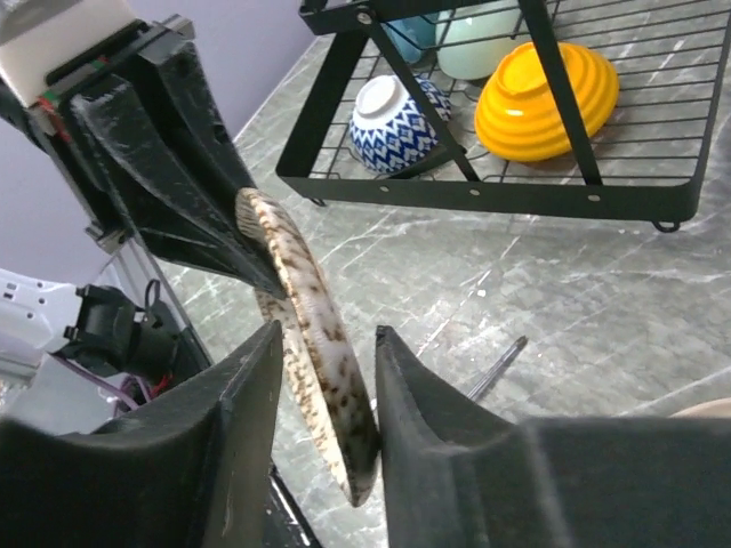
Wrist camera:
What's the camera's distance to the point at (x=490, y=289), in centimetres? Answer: The point at (x=490, y=289) sits about 44.3 cm away.
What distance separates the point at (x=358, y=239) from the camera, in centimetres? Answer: I'd estimate 55.3 cm.
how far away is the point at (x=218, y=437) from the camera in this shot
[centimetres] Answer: That's 7.8 cm.
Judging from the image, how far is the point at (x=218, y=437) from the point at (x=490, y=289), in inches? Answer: Looks like 15.3 in.
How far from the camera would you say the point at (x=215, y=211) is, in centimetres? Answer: Depth: 22.2 cm.
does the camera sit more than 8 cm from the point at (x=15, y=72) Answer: yep
